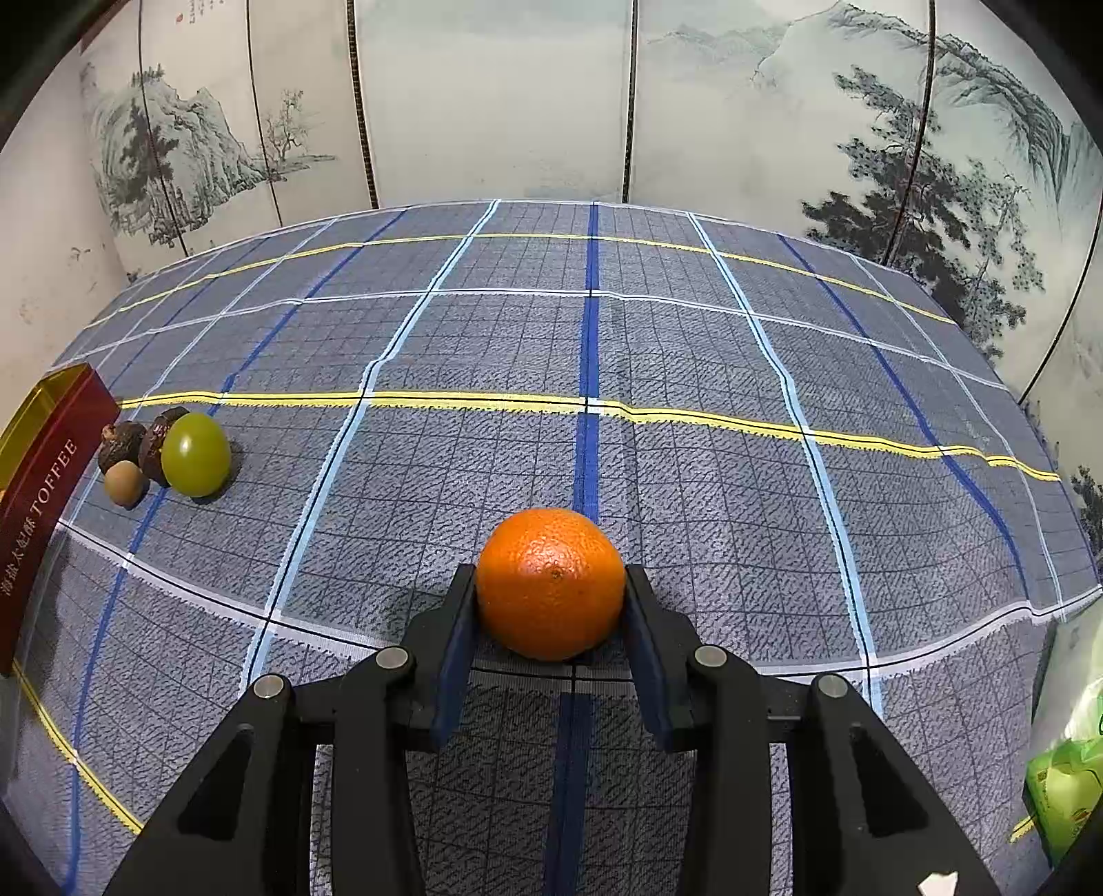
Check this for me: is the orange seen at column 549, row 573 narrower than 5 cm? Yes or no?
=> yes
For a robot that picked up the orange seen at column 549, row 573, which way would it carry it to reach the green fruit seen at column 197, row 449, left or right in the frame?
=> left
